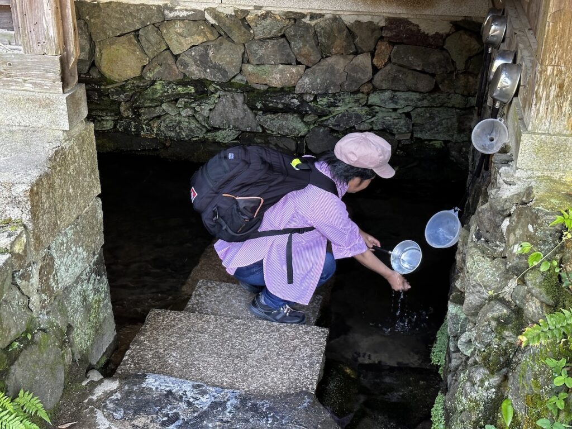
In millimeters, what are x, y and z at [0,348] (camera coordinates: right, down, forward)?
(-1111, 521, 2297)

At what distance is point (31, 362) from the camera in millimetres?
2506

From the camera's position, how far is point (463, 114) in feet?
19.0

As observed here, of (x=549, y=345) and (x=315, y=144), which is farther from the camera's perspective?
(x=315, y=144)

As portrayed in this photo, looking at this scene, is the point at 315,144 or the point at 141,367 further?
the point at 315,144

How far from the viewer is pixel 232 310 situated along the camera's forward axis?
3.63 metres

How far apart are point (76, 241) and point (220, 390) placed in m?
1.02

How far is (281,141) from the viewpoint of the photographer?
6133mm

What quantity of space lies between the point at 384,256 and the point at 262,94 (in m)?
2.13

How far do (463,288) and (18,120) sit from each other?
2.31 meters

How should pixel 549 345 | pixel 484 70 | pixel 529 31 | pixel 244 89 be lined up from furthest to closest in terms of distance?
pixel 244 89, pixel 484 70, pixel 529 31, pixel 549 345

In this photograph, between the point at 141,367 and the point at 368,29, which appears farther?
the point at 368,29

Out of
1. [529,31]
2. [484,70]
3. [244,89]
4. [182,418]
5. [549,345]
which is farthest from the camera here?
[244,89]

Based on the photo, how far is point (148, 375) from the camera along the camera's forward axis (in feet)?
9.60

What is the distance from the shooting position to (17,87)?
107 inches

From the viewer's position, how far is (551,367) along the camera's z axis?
81.7 inches

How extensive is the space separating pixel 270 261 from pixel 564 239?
1.61 metres

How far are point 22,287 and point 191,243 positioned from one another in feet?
8.36

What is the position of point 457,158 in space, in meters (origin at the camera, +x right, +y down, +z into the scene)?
(1.73, -0.57, 5.97)

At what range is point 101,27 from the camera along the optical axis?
18.7 feet

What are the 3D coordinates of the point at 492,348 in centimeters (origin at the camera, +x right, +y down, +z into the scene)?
(86, 56, 246)

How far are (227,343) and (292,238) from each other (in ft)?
2.23

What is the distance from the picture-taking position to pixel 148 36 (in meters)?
5.73
